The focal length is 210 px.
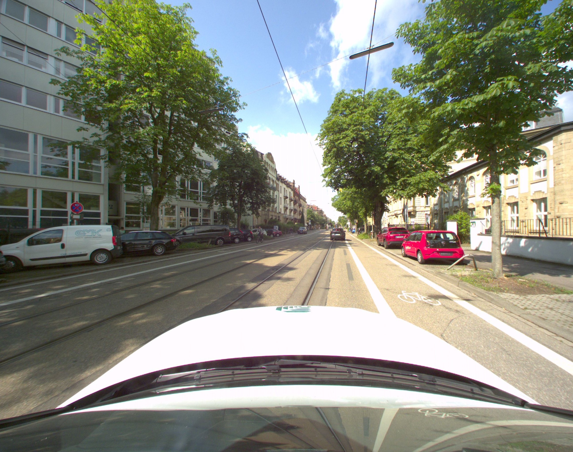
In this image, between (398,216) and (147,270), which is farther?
(398,216)

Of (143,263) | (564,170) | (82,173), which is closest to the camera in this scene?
(143,263)

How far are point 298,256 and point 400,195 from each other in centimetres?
1242

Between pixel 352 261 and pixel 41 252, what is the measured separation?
12257 mm

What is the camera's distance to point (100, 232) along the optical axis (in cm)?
909

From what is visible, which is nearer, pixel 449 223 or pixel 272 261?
pixel 272 261

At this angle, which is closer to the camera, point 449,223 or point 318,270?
point 318,270

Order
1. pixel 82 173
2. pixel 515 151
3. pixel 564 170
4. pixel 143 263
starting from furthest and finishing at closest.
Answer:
pixel 82 173 → pixel 564 170 → pixel 143 263 → pixel 515 151

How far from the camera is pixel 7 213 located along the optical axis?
13785 mm

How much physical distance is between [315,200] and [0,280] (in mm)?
58461

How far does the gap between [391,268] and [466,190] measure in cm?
2387

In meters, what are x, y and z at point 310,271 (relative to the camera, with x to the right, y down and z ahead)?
(0.67, 1.59, 7.38)

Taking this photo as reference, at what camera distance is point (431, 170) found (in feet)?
53.9

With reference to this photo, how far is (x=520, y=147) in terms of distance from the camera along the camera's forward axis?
533cm

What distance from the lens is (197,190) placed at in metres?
33.4

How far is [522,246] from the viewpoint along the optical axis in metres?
9.76

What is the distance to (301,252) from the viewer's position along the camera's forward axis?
43.0 feet

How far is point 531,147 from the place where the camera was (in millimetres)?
5644

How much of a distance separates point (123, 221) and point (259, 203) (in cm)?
1537

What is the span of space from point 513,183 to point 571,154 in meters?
5.01

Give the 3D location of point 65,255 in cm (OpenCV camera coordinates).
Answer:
(-886, 120, 846)

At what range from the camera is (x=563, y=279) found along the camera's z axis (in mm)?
5816

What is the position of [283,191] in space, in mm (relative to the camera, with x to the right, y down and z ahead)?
(-2225, -10929, 70268)
